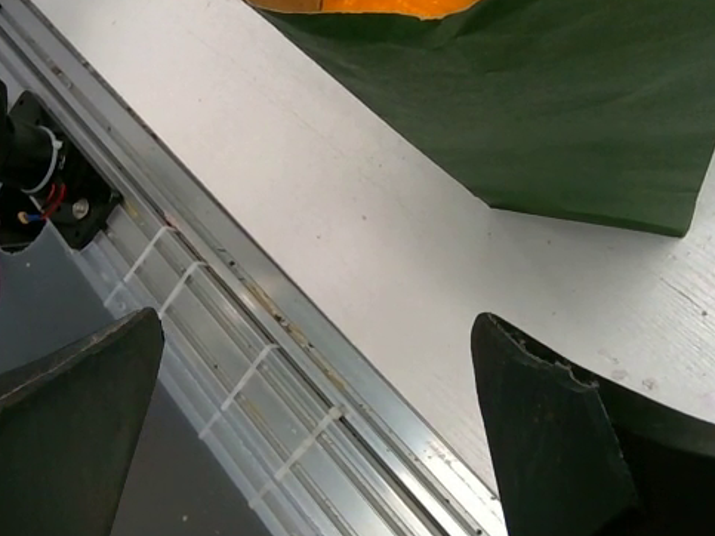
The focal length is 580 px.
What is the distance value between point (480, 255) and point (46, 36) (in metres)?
0.537

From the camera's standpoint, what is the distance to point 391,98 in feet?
0.564

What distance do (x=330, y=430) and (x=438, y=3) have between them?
12.37 inches

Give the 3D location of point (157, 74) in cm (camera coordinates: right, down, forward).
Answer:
(-18.3, -17.7, 52.1)

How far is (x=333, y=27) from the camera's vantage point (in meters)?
0.126

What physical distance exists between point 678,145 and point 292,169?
0.297 metres

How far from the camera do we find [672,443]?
6.9 centimetres

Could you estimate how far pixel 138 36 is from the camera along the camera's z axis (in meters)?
0.541

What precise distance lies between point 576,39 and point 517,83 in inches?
0.86

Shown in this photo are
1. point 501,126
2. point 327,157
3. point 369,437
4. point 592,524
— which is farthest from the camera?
point 327,157

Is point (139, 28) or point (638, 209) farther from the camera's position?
point (139, 28)

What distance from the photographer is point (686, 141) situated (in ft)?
0.613

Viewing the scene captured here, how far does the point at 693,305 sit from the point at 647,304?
2.2 cm

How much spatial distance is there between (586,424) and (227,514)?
391 mm

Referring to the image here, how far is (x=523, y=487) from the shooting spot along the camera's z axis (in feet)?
0.362

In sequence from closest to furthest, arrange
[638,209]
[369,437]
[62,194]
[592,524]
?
[592,524] → [638,209] → [369,437] → [62,194]

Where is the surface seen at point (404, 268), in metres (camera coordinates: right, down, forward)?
(0.032, 0.000, 0.392)

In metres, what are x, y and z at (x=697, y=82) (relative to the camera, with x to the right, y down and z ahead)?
(0.085, -0.046, 0.145)

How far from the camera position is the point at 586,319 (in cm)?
34.0

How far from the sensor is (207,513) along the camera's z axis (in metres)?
0.425

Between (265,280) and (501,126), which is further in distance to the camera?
(265,280)

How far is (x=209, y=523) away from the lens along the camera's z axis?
42.3 centimetres
